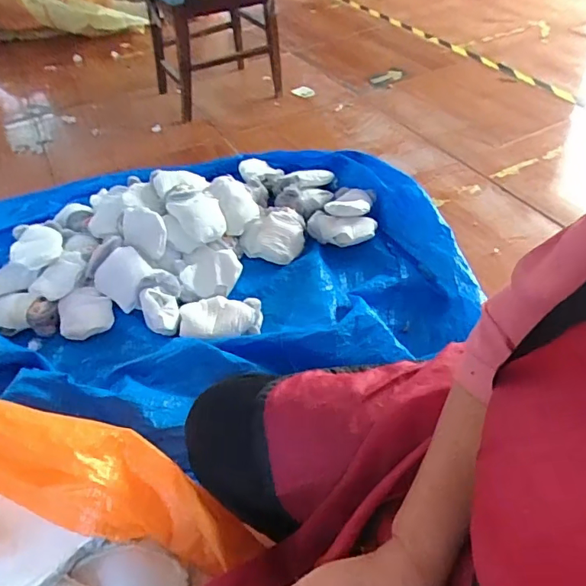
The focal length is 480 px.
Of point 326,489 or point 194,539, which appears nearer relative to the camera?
point 326,489

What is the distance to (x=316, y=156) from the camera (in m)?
1.42

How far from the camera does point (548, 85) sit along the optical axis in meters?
1.88

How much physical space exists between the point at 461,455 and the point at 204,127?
1644 millimetres

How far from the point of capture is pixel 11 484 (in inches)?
21.42

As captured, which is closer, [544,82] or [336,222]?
[336,222]

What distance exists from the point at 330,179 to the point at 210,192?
36.3 centimetres

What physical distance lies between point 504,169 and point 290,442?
4.337 feet

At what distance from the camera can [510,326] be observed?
1.176ft

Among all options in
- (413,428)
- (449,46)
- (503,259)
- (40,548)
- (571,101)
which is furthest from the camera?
(449,46)

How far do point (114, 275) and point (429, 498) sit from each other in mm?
927

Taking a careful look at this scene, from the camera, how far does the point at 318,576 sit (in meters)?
0.35

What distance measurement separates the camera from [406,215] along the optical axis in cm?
123.0

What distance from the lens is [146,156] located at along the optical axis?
161.6cm

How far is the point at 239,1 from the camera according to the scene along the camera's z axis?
58.52 inches

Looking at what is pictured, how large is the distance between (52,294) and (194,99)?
99.1cm

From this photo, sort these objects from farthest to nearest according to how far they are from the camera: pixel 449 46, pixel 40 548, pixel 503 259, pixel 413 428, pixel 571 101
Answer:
pixel 449 46 → pixel 571 101 → pixel 503 259 → pixel 40 548 → pixel 413 428

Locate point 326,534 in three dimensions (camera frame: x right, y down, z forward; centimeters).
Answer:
(3.1, 22.8, 45.1)

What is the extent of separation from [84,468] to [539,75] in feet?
7.05

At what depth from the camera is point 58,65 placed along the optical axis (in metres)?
2.04

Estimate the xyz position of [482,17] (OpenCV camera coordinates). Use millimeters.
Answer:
(879, -1279, 2214)

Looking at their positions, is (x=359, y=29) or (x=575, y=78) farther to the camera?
(x=359, y=29)

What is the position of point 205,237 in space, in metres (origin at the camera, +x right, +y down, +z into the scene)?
(-0.216, -0.137, 1.180)
